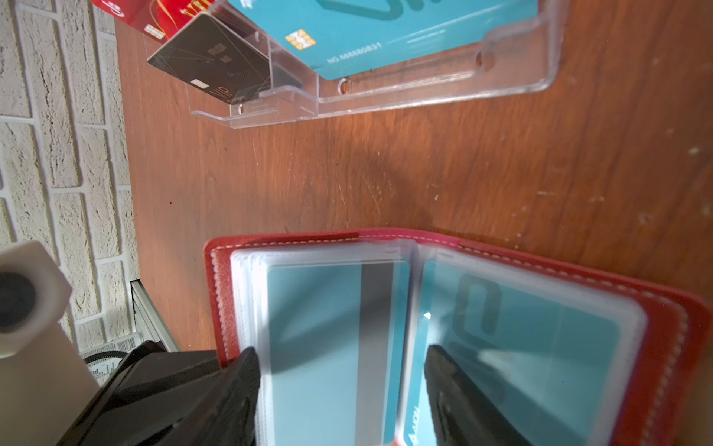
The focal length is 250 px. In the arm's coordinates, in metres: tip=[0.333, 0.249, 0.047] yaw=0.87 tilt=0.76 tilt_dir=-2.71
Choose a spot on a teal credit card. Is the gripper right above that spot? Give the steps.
Teal credit card: at (347, 38)
Spot straight below the gripper: (350, 350)
Error right in the image ≈ -0.009 m
Error up in the image ≈ 0.111 m
Image right, in the arm's axes = (cos(yaw), sin(yaw)) = (cos(0.87), sin(0.87)) = (0.645, 0.764)
Image up, in the arm's axes = (-sin(yaw), cos(yaw)) = (-0.764, 0.645)
Move = error right × image right + error up × image up = -0.009 × (0.645, 0.764) + 0.111 × (-0.764, 0.645) = (-0.091, 0.065) m
Target = tip + move = (0.333, 0.249) + (-0.091, 0.065) = (0.242, 0.314) m
Distance to move = √((-0.091)² + 0.065²) = 0.112 m
Lined up (within 0.02 m)? 0.112 ≥ 0.02, so no
